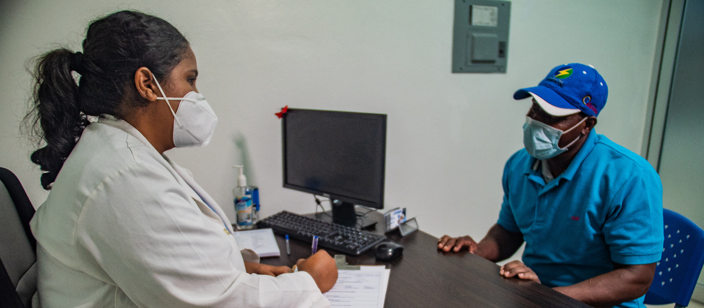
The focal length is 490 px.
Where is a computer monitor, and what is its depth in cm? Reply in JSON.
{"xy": [336, 157], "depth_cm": 151.1}
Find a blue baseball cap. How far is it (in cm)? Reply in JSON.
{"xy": [569, 90], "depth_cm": 132.0}
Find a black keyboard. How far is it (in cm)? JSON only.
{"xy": [323, 232], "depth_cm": 142.2}
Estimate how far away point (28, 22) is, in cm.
135.7
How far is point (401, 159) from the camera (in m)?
1.98
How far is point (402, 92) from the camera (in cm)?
191.3
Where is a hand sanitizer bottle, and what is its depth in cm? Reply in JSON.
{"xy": [243, 202], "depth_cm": 154.3}
